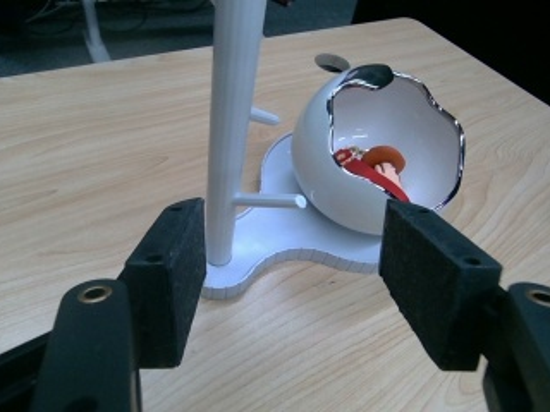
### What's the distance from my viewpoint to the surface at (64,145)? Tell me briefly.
Estimated at 33.5 cm.

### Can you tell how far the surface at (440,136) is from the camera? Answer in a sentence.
I'd estimate 31.5 cm.

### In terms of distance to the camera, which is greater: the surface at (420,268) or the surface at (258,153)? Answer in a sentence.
That would be the surface at (258,153).

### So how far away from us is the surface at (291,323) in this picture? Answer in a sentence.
The depth is 26.8 cm.

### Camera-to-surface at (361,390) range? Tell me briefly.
Estimated at 24.7 cm.

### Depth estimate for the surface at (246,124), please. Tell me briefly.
18.3 cm from the camera.

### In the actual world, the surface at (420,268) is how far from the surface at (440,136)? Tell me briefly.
Around 26.1 cm.

